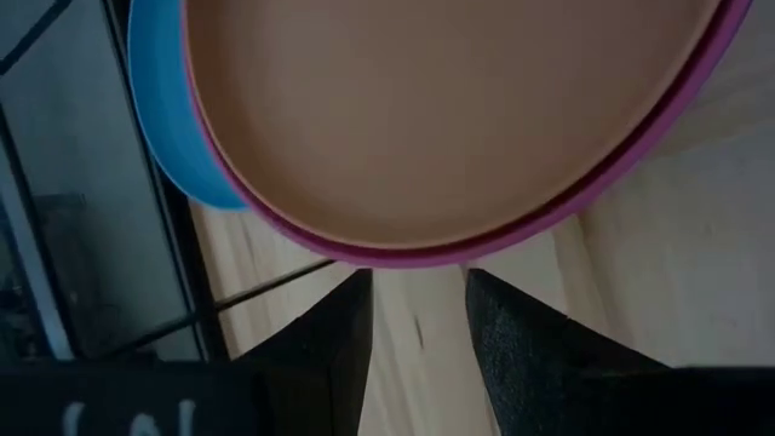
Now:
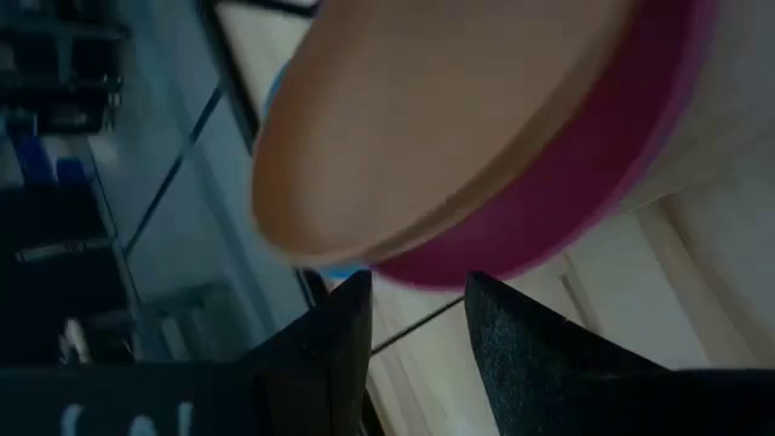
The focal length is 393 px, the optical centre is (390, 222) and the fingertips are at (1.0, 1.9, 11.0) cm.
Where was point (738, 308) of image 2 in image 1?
[614, 305]
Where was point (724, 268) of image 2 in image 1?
[614, 266]
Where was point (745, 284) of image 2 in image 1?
[627, 284]
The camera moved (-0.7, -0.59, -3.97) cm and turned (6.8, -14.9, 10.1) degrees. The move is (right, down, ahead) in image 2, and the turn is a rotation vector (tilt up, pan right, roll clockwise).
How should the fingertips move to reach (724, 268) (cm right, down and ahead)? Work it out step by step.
Same point in image 1: (614, 266)
Lens distortion: small
Without the rotation = (614, 266) rotated by (-6.8, 14.9, -10.1) degrees = (793, 269)
Parallax in x = 793 - 724 = 69 px
Pixels from centre = 793 - 390 = 403 px
Depth = (focal length * move right - pixels from centre * move ahead) / parallax = (393 * (-0.7) - 403 * (-3.97)) / 69 = (-275.1 - (-1599.91)) / 69 = 1324.81 / 69 = 19.2 cm
Right of the camera ≈ 16.6 cm
Down from the camera ≈ 2.3 cm
Offset = (right, down, depth) - fingertips = (16.6, 2.3, 19.2) - (1.0, 1.9, 11.0) = (15.6, 0.4, 8.2) cm
Between the fingers? no
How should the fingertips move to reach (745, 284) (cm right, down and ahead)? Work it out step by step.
Same point in image 1: (627, 284)
Lens distortion: small
Without the rotation = (627, 284) rotated by (-6.8, 14.9, -10.1) degrees = (820, 289)
Parallax in x = 820 - 745 = 75 px
Pixels from centre = 820 - 390 = 430 px
Depth = (focal length * move right - pixels from centre * move ahead) / parallax = (393 * (-0.7) - 430 * (-3.97)) / 75 = (-275.1 - (-1707.1)) / 75 = 1432 / 75 = 19.1 cm
Right of the camera ≈ 17.5 cm
Down from the camera ≈ 3.1 cm
Offset = (right, down, depth) - fingertips = (17.5, 3.1, 19.1) - (1.0, 1.9, 11.0) = (16.5, 1.2, 8.1) cm
Between the fingers? no
